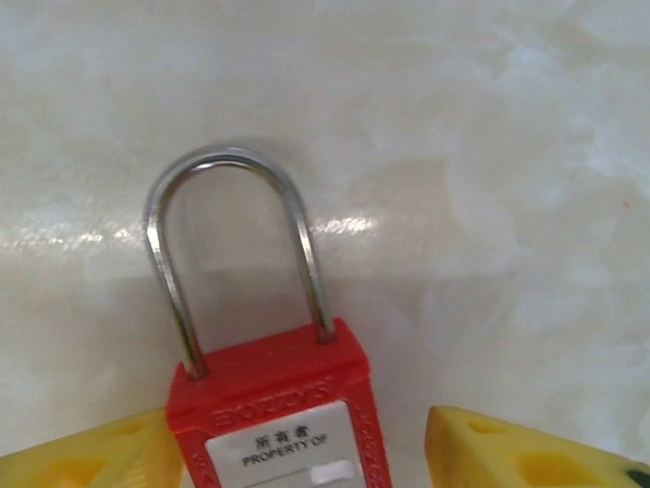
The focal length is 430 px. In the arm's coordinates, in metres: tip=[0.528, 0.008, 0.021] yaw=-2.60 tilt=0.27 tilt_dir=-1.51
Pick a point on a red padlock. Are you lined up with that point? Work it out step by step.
Red padlock: pixel (282, 436)
Going straight down, the gripper lands at: (306, 427)
Error right in the image ~ -0.006 m
Error up in the image ~ 0.005 m, ignoring height (the point only appears below the landing spot because of the viewpoint)
Image right, in the arm's axes = (cos(yaw), sin(yaw)) = (cos(-2.60), sin(-2.60)) = (-0.857, -0.516)
Image up, in the arm's axes = (-sin(yaw), cos(yaw)) = (0.516, -0.857)
Move = error right * image right + error up * image up = -0.006 * (-0.857, -0.516) + 0.005 * (0.516, -0.857) = (0.008, -0.001) m
Goal = tip + move = (0.528, 0.008) + (0.008, -0.001) = (0.536, 0.007) m
Distance to move = sqrt(0.008**2 + (-0.001)**2) = 0.008 m
Lined up (within 0.02 m)? 0.008 < 0.02, so yes
